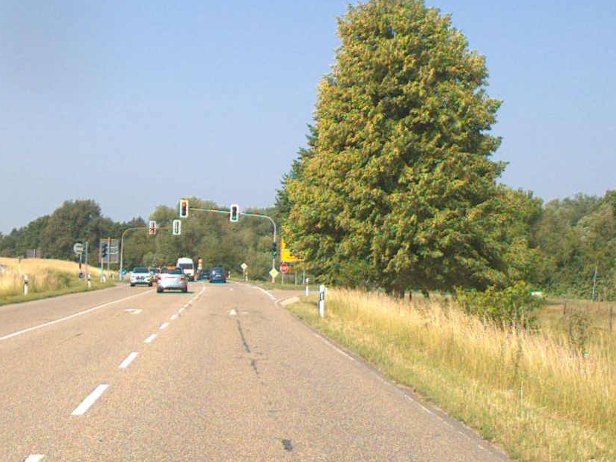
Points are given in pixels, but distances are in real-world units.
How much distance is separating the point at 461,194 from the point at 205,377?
3702cm

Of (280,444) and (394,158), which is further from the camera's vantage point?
(394,158)

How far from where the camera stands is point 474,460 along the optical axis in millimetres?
9890

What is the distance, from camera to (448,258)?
50932 millimetres

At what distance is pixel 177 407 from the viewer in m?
13.1

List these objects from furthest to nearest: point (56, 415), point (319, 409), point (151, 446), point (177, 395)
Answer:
point (177, 395) > point (319, 409) > point (56, 415) > point (151, 446)

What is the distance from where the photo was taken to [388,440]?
10875 millimetres

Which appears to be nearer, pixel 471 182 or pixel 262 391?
pixel 262 391

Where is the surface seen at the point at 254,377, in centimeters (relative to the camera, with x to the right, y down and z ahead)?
(-75, 196, 1677)

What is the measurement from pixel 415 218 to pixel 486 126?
6.64 metres

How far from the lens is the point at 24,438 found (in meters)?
10.5

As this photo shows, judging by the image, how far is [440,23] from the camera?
54.2 m

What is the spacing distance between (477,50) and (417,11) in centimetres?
328

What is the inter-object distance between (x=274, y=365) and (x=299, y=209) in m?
33.3

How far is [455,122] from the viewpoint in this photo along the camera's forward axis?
2069 inches

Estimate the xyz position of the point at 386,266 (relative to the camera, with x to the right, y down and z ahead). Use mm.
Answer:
(3250, 1397, 50074)

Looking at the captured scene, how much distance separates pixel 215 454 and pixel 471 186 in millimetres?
43057

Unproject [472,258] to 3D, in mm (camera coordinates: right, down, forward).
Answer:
(6846, 1104, 50585)

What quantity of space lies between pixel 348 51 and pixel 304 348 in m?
31.5

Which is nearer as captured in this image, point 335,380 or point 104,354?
point 335,380

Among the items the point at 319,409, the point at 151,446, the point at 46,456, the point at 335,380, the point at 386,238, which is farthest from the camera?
the point at 386,238

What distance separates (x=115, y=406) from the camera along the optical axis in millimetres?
12934

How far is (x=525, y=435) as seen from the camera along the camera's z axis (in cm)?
1085
